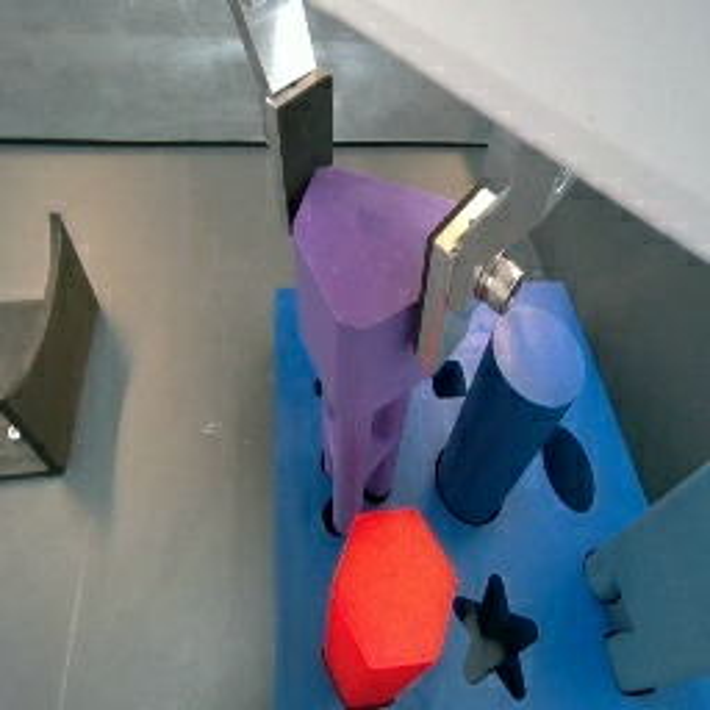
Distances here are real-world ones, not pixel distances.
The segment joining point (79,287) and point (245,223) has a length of 15.3 cm.
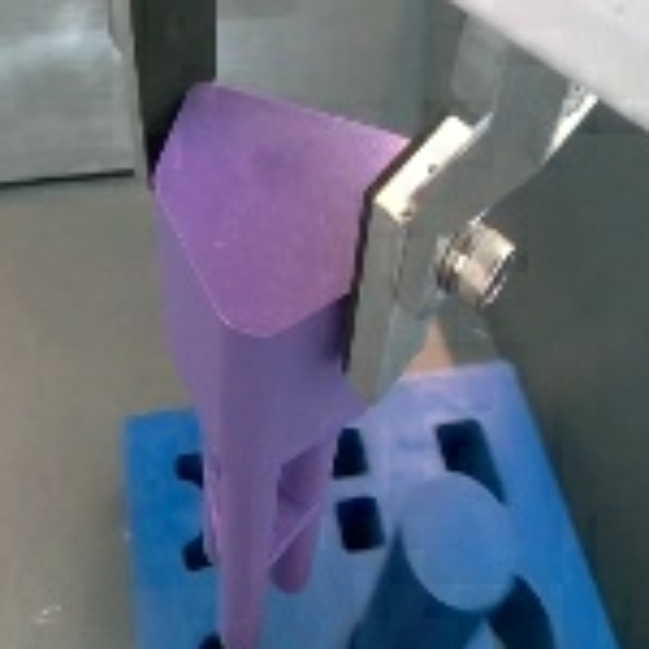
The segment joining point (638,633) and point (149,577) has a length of 26.7 cm.
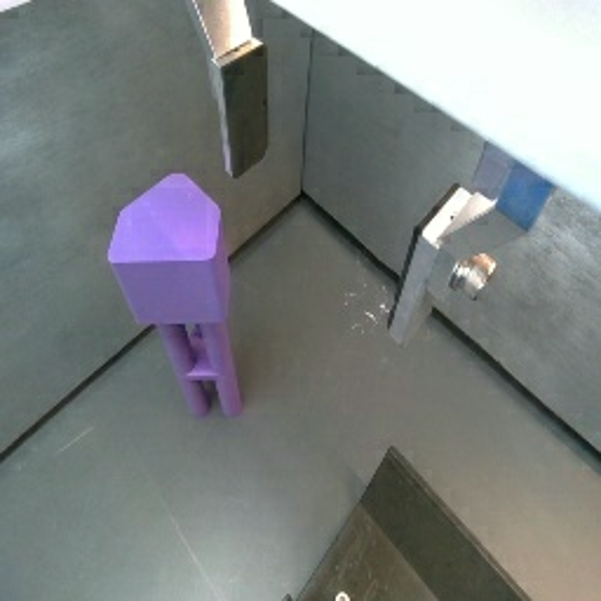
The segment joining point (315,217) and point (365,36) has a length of 32.8 cm.
